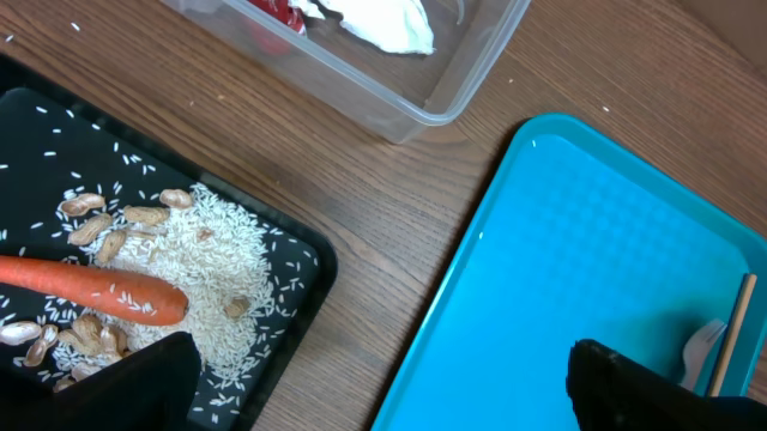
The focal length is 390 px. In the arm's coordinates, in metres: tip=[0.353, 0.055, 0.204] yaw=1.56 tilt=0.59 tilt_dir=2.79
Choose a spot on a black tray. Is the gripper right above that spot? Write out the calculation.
Black tray: at (36, 177)
Where the gripper would land: (325, 285)
Offset right in the image ≈ -0.200 m
Offset up in the image ≈ 0.075 m
Image right, in the arm's axes = (cos(yaw), sin(yaw)) = (cos(1.56), sin(1.56)) = (0.011, 1.000)
Image up, in the arm's axes = (-sin(yaw), cos(yaw)) = (-1.000, 0.011)
Move = offset right × image right + offset up × image up = -0.200 × (0.011, 1.000) + 0.075 × (-1.000, 0.011) = (-0.077, -0.199) m
New position = tip + move = (0.353, 0.055) + (-0.077, -0.199) = (0.276, -0.144) m
Length of the move = √((-0.077)² + (-0.199)²) = 0.213 m
Lined up (within 0.02 m)? 0.213 ≥ 0.02, so no
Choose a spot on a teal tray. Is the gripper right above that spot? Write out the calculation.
Teal tray: at (603, 258)
Where the gripper would land: (325, 285)
Offset right in the image ≈ 0.249 m
Offset up in the image ≈ 0.021 m
Image right, in the arm's axes = (cos(yaw), sin(yaw)) = (cos(1.56), sin(1.56)) = (0.011, 1.000)
Image up, in the arm's axes = (-sin(yaw), cos(yaw)) = (-1.000, 0.011)
Move = offset right × image right + offset up × image up = 0.249 × (0.011, 1.000) + 0.021 × (-1.000, 0.011) = (-0.018, 0.249) m
New position = tip + move = (0.353, 0.055) + (-0.018, 0.249) = (0.335, 0.304) m
Length of the move = √((-0.018)² + 0.249²) = 0.250 m
Lined up (within 0.02 m)? 0.250 ≥ 0.02, so no
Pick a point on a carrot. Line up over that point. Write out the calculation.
Carrot: at (80, 285)
Where the gripper would land: (325, 285)
Offset right in the image ≈ -0.159 m
Offset up in the image ≈ 0.002 m
Image right, in the arm's axes = (cos(yaw), sin(yaw)) = (cos(1.56), sin(1.56)) = (0.011, 1.000)
Image up, in the arm's axes = (-sin(yaw), cos(yaw)) = (-1.000, 0.011)
Move = offset right × image right + offset up × image up = -0.159 × (0.011, 1.000) + 0.002 × (-1.000, 0.011) = (-0.004, -0.159) m
New position = tip + move = (0.353, 0.055) + (-0.004, -0.159) = (0.349, -0.104) m
Length of the move = √((-0.004)² + (-0.159)²) = 0.159 m
Lined up before moving (within 0.02 m)? 0.159 ≥ 0.02, so no
